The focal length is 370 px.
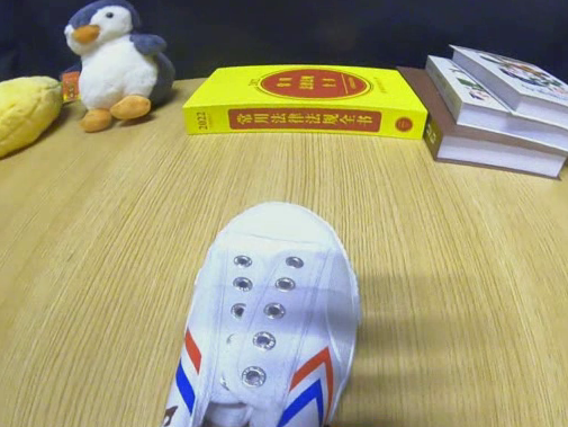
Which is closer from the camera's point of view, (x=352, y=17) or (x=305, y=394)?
(x=305, y=394)

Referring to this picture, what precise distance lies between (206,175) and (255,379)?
23.4 cm

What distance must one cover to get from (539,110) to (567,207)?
112mm

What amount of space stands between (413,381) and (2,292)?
306 mm

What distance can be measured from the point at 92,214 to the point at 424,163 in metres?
0.307

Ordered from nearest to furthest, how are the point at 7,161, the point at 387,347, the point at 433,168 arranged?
the point at 387,347 < the point at 433,168 < the point at 7,161

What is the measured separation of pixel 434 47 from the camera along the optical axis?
1.736ft

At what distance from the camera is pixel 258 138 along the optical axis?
1.248ft

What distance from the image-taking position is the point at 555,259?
23.5cm

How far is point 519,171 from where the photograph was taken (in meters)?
0.328

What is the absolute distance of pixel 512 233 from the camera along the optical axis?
25.8cm

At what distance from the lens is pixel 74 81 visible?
438mm

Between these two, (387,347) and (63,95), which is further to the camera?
(63,95)

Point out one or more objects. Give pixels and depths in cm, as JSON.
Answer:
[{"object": "white canvas shoe", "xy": [267, 313], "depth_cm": 16.2}, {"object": "wooden table", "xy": [520, 313], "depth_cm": 20.0}, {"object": "penguin toy", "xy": [117, 65], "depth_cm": 40.7}, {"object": "thick yellow book", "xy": [306, 101], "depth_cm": 36.4}]

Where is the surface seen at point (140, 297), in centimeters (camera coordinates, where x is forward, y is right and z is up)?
(22.2, -9.4, -5.9)

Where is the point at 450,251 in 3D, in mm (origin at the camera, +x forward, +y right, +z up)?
(245, 119, -28)

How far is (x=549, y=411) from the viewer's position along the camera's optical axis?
143 millimetres

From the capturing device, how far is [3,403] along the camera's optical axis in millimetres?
154
